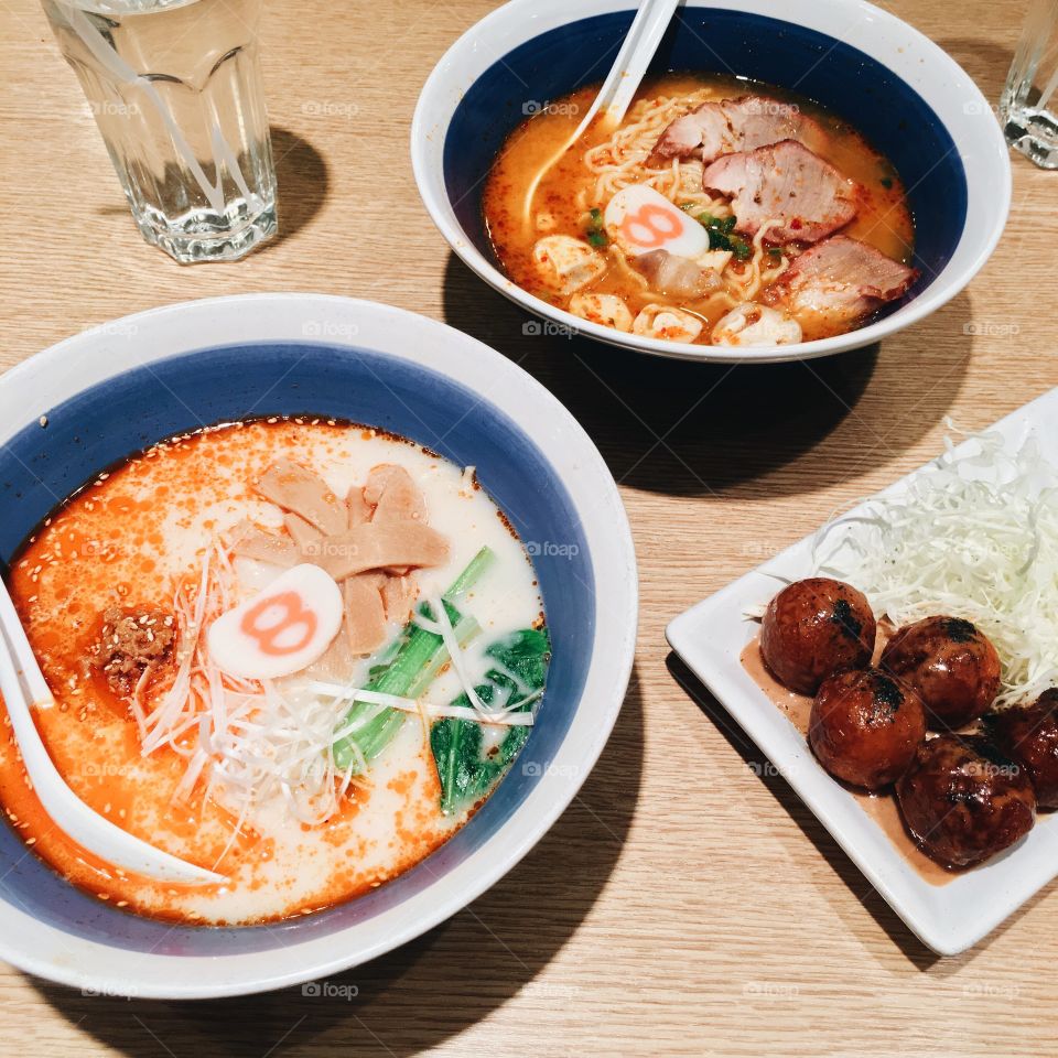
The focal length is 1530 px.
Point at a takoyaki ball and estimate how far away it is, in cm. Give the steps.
Location: (964, 800)
Endpoints: (905, 772), (1029, 830)
Size in the image = √((1029 - 905)² + (830 - 772)²) = 137 px
Real size ≈ 4.2 cm
Distance from the camera = focal length · real size / size in the image = 1530 · 4.2 / 137 = 46.9 cm
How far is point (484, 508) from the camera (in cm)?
52.3
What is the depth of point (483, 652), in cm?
49.8
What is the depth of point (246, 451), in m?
0.541
